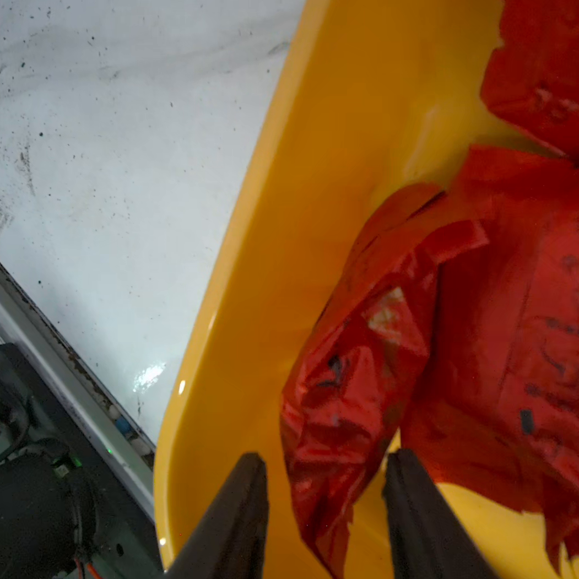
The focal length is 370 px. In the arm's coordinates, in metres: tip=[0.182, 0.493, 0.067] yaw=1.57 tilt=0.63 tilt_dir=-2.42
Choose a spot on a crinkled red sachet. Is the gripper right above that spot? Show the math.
Crinkled red sachet: pixel (350, 372)
Where the gripper would land: (325, 470)
Error right in the image ≈ 0.009 m
Error up in the image ≈ 0.026 m
Image right, in the arm's axes = (cos(yaw), sin(yaw)) = (cos(1.57), sin(1.57)) = (0.001, 1.000)
Image up, in the arm's axes = (-sin(yaw), cos(yaw)) = (-1.000, 0.001)
Move = error right × image right + error up × image up = 0.009 × (0.001, 1.000) + 0.026 × (-1.000, 0.001) = (-0.026, 0.009) m
Goal = tip + move = (0.182, 0.493) + (-0.026, 0.009) = (0.156, 0.502) m
Length of the move = √((-0.026)² + 0.009²) = 0.028 m
Lined up (within 0.02 m)? 0.028 ≥ 0.02, so no
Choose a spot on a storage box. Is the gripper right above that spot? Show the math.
Storage box: pixel (315, 165)
Where the gripper would land: (325, 470)
Error right in the image ≈ -0.002 m
Error up in the image ≈ 0.072 m
Image right, in the arm's axes = (cos(yaw), sin(yaw)) = (cos(1.57), sin(1.57)) = (0.001, 1.000)
Image up, in the arm's axes = (-sin(yaw), cos(yaw)) = (-1.000, 0.001)
Move = error right × image right + error up × image up = -0.002 × (0.001, 1.000) + 0.072 × (-1.000, 0.001) = (-0.072, -0.002) m
Goal = tip + move = (0.182, 0.493) + (-0.072, -0.002) = (0.110, 0.491) m
Length of the move = √((-0.072)² + (-0.002)²) = 0.072 m
Lined up (within 0.02 m)? 0.072 ≥ 0.02, so no
